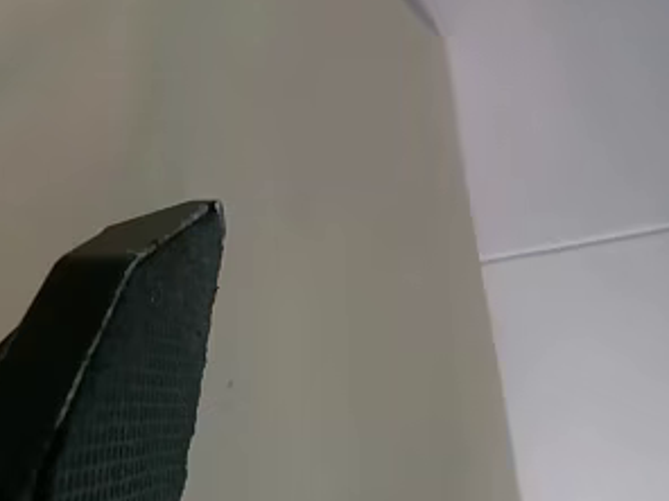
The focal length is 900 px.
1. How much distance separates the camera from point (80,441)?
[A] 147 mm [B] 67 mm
[B] 67 mm
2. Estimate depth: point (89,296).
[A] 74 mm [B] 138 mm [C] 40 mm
[A] 74 mm
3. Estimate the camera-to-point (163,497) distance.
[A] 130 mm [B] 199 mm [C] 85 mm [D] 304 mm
[C] 85 mm
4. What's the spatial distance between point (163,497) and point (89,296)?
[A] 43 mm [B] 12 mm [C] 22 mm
[C] 22 mm
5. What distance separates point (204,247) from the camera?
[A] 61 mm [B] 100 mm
[B] 100 mm
